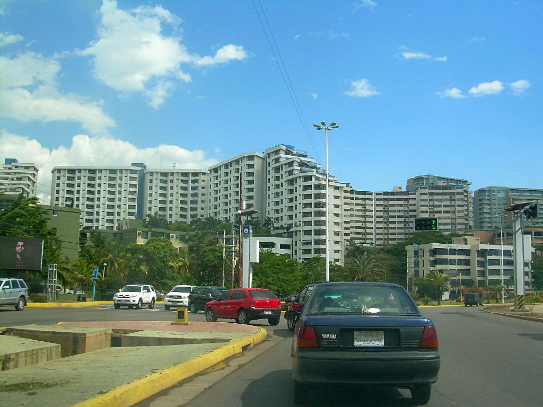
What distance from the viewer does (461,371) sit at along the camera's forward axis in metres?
9.56

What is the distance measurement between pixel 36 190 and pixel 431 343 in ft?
223

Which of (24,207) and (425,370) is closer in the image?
(425,370)

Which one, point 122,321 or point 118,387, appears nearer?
point 118,387

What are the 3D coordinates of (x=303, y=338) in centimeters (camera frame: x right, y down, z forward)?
(40, 171, 627)

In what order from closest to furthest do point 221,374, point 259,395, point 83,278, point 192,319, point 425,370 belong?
point 425,370, point 259,395, point 221,374, point 192,319, point 83,278

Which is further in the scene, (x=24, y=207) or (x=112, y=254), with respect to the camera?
(x=112, y=254)

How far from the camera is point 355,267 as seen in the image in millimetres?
72875

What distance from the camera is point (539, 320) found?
89.6 ft

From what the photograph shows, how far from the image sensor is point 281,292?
2089 inches

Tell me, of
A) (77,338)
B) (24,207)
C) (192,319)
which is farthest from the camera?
(24,207)

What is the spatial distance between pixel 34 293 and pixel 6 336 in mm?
34427

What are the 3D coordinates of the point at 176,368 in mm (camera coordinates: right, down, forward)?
(-1592, 2763, 8297)

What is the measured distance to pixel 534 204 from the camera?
99.8 ft

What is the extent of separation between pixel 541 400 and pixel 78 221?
66375 millimetres

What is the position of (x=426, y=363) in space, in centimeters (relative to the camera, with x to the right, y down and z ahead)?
(189, 196, 605)

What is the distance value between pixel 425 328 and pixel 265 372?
13.6 ft

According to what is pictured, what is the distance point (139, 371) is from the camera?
817 centimetres

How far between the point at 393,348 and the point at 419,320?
1.84ft

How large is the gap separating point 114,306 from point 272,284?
20.8 meters

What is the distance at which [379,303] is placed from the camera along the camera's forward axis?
7.02 metres

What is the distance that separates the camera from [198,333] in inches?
585

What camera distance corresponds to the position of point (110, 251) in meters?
73.5
